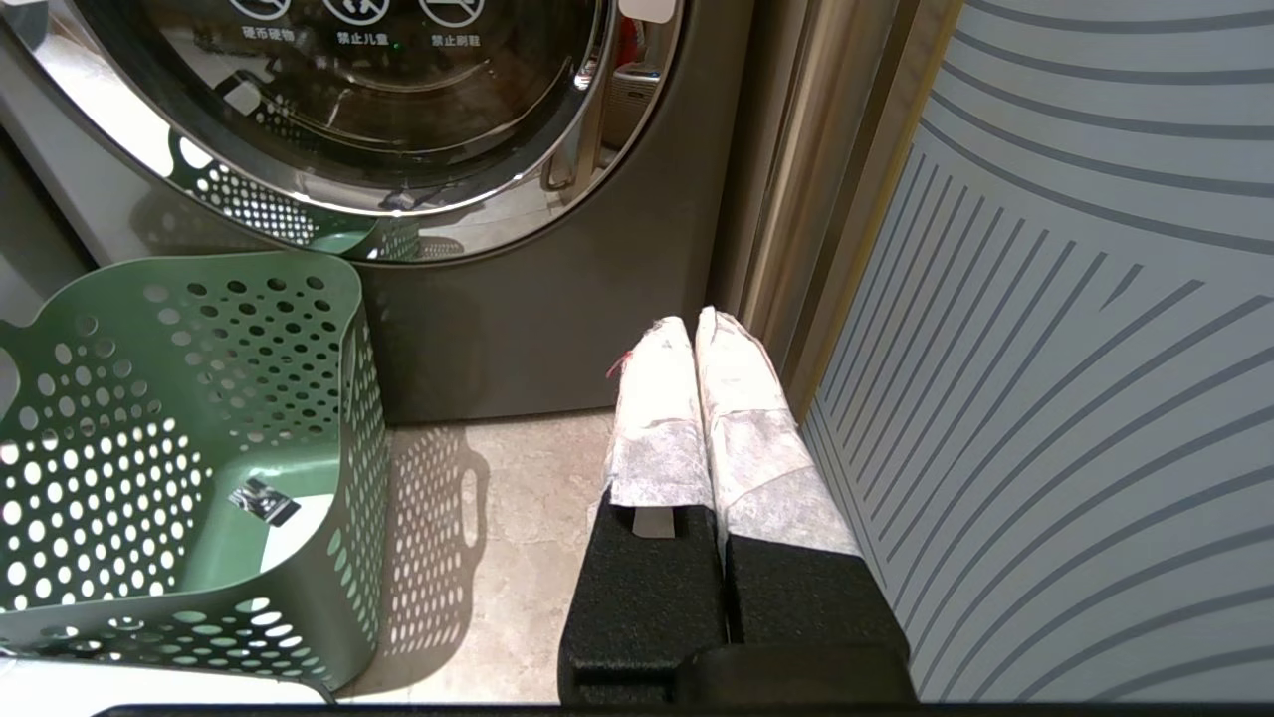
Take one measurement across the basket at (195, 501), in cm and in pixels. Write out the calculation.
Actual size ≈ 39.1 cm
Opposite edges: (195, 256), (195, 670)
Size in pixels = 670 - 256 = 414 px
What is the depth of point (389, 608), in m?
0.71
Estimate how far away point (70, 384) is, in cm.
59.6
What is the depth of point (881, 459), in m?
0.33
